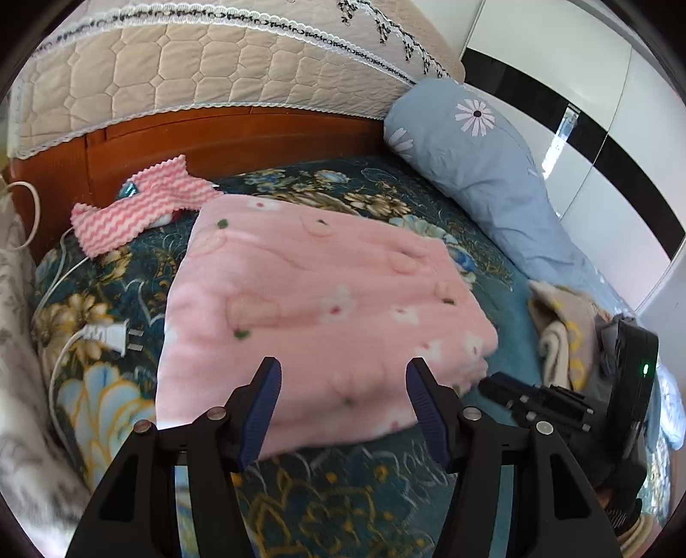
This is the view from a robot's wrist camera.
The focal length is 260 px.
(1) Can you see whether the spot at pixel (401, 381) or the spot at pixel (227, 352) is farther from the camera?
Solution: the spot at pixel (401, 381)
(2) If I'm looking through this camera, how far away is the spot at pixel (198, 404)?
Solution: 115 millimetres
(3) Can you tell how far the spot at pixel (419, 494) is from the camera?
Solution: 164 millimetres
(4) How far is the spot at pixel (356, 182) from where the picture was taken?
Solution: 554 millimetres
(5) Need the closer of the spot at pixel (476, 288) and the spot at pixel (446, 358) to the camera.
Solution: the spot at pixel (446, 358)
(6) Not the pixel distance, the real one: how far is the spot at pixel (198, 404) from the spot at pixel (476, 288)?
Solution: 435 millimetres
